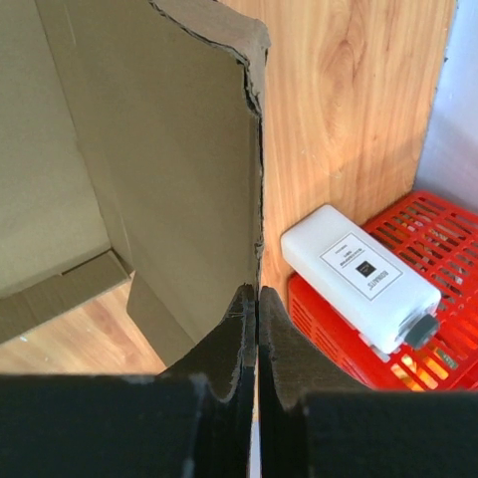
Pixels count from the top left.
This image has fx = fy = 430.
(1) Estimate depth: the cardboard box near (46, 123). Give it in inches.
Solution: Approximately 9.5 in.
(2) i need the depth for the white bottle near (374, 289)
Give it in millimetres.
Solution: Close to 418 mm.
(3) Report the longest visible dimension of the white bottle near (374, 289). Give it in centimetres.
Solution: close to 17.8 cm
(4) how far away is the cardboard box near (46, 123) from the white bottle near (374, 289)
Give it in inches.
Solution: Best guess: 12.3 in.
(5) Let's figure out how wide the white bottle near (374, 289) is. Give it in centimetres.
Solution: Probably around 8.0 cm.
